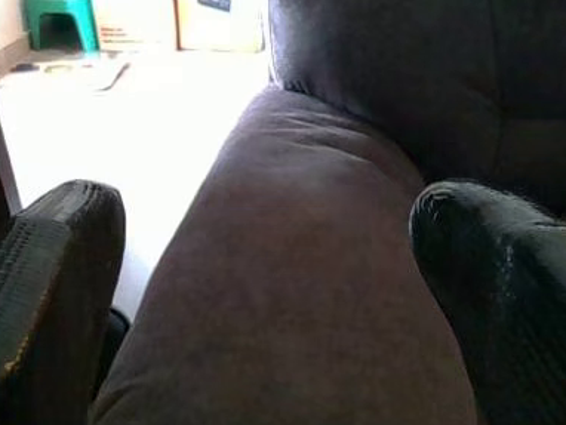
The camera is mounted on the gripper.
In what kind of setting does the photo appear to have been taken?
Indoors, in a brightly lit room
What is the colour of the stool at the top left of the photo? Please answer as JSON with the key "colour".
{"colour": "green"}
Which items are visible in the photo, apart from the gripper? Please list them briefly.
Upholstered sofa, plastic stool, cardboard boxes
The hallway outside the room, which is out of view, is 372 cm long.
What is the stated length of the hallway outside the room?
The hallway is stated to be 372 cm long.
Which is more close to camera, pixel column 187, row 397 or the armrest at pixel column 305, row 298?
Pixel column 187, row 397
